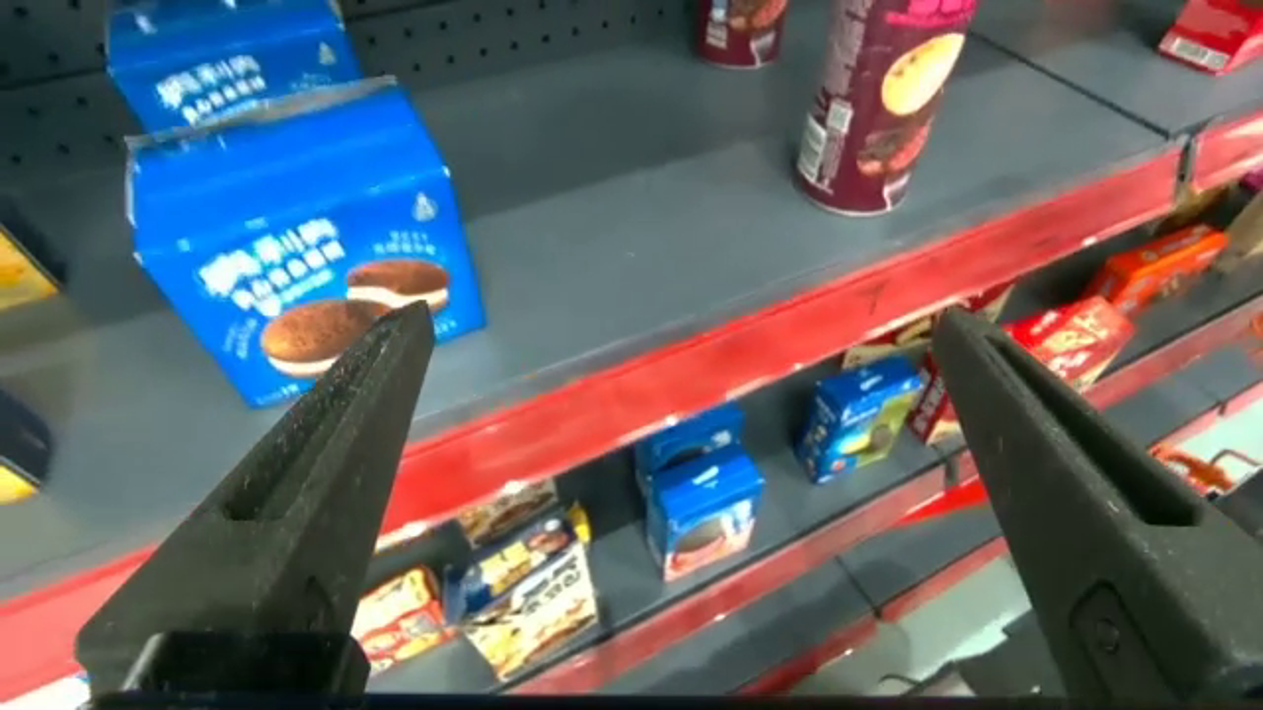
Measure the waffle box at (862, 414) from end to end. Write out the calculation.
True span ≈ 12.9 cm
Endpoints: (799, 440), (917, 393)
Span in pixels = √((917 - 799)² + (440 - 393)²) = 127 px
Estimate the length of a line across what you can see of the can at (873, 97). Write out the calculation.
True span ≈ 5.9 cm
Endpoints: (819, 84), (934, 113)
Span in pixels = √((934 - 819)² + (113 - 84)²) = 119 px
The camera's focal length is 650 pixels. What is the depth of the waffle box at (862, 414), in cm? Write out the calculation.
Depth = focal length · true span / span in pixels = 650 · 12.9 / 127 = 66.0 cm
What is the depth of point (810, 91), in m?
0.462
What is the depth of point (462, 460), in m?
0.286
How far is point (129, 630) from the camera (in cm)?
6.5
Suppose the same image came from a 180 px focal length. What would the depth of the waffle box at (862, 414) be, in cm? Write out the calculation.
Depth = focal length · true span / span in pixels = 180 · 12.9 / 127 = 18.3 cm
